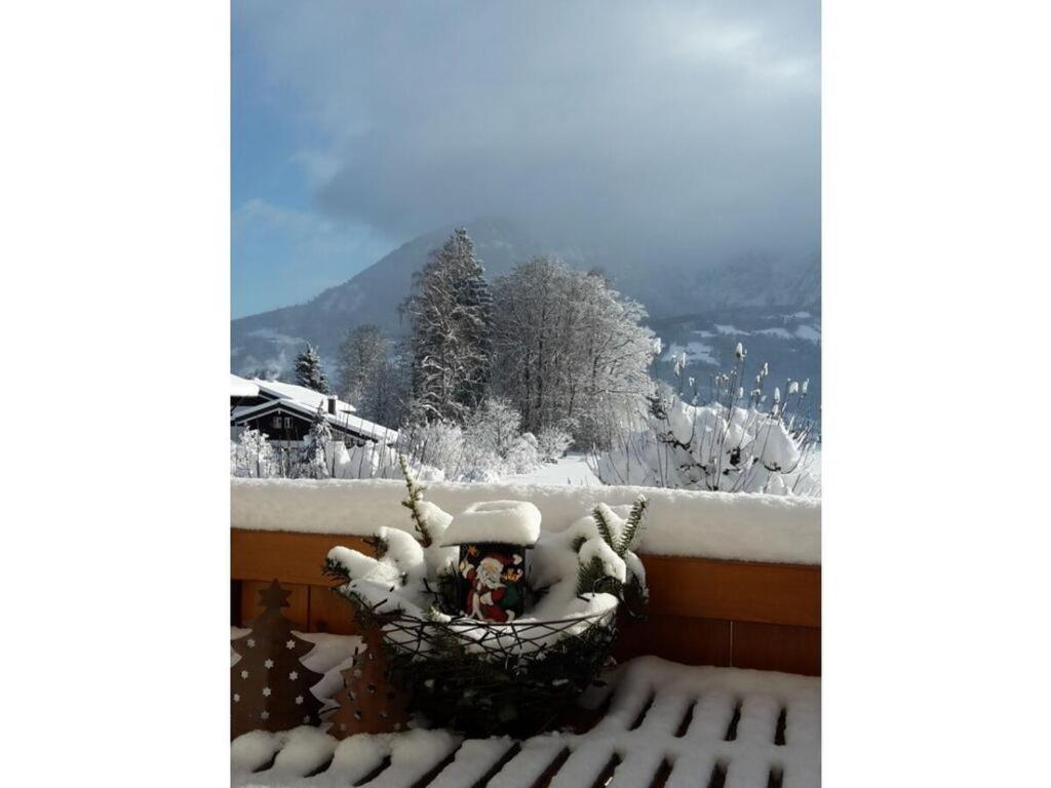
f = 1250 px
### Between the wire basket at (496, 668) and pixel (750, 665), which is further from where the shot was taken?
Pixel (750, 665).

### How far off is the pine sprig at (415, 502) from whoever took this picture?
About 1.87 m.

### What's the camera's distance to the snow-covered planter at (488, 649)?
About 1.60 m.

